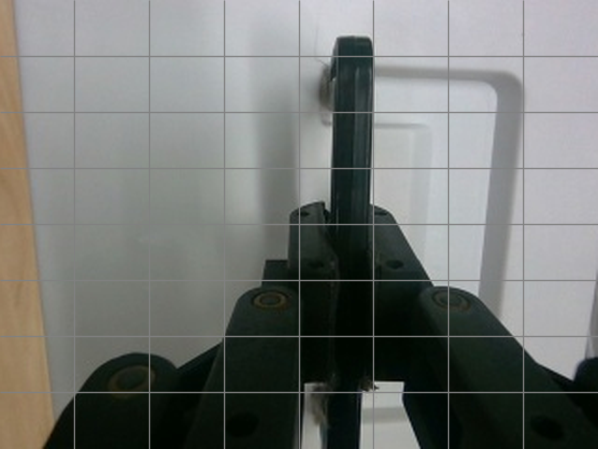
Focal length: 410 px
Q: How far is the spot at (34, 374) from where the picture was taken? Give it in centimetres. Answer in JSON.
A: {"estimate_cm": 30.7}
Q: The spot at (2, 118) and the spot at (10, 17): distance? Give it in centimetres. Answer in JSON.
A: {"estimate_cm": 6.7}
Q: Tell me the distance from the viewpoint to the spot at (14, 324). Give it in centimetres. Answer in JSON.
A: {"estimate_cm": 30.0}
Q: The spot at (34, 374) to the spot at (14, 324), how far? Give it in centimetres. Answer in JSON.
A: {"estimate_cm": 4.2}
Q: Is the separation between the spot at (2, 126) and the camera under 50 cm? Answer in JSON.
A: {"estimate": true}
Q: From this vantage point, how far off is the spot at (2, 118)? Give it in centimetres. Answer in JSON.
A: {"estimate_cm": 27.9}
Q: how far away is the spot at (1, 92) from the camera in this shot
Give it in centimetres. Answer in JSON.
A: {"estimate_cm": 27.7}
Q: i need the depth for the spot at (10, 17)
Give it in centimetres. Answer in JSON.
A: {"estimate_cm": 27.1}
